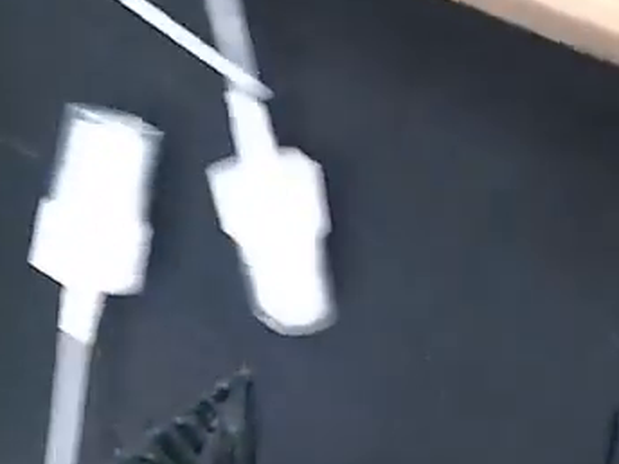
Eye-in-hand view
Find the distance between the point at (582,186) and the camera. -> Around 218mm
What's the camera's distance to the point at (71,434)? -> Around 236mm
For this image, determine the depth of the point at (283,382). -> Around 233mm
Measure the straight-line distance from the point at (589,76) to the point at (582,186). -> Around 28mm
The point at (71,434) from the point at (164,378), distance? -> Around 33mm
